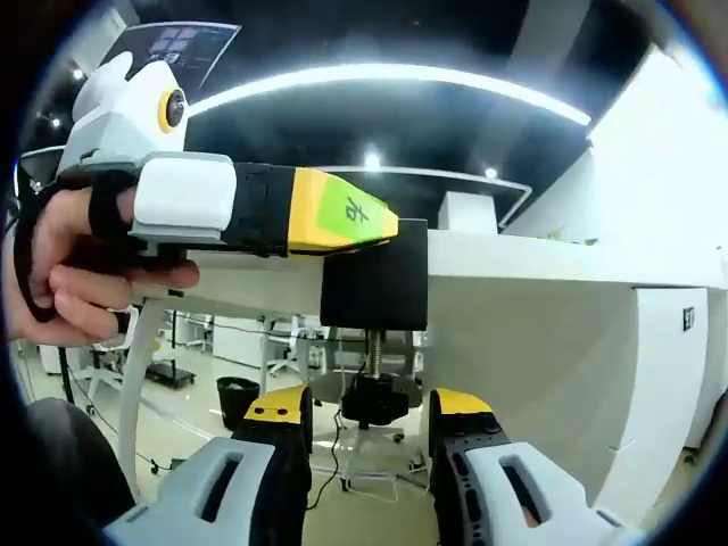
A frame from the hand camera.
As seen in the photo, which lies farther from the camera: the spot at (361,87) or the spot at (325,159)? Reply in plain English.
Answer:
Of the two, the spot at (361,87) and the spot at (325,159), the farther is the spot at (325,159).
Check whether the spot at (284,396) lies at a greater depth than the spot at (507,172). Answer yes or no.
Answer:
no
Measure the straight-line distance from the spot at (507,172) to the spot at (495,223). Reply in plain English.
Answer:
The segment joining the spot at (507,172) and the spot at (495,223) has a length of 0.83 metres.
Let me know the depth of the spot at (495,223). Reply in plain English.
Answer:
In camera coordinates, the spot at (495,223) has a depth of 3.24 metres.
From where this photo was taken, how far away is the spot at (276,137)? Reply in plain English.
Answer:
As far as I can tell, the spot at (276,137) is 2.60 metres from the camera.
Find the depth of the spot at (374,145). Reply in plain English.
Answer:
The camera sees the spot at (374,145) at a depth of 2.80 metres.
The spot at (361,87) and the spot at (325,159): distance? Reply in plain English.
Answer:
As the crow flies, the spot at (361,87) to the spot at (325,159) is 1.30 metres.
